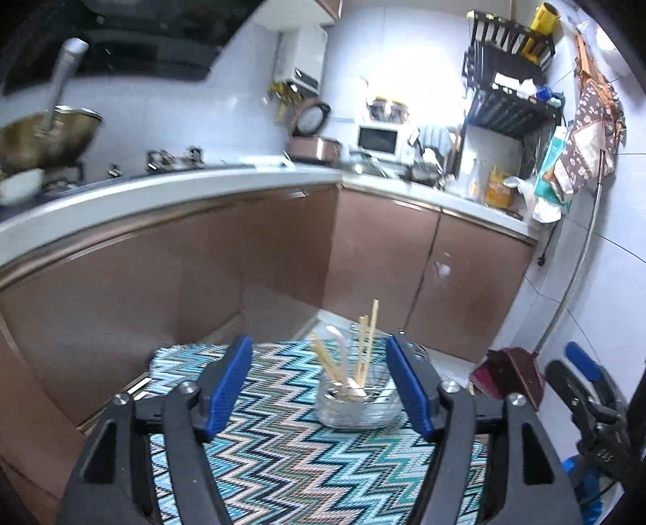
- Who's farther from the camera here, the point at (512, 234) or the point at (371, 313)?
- the point at (371, 313)
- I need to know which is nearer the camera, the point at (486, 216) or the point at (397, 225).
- the point at (486, 216)
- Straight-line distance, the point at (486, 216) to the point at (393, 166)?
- roughly 747 mm
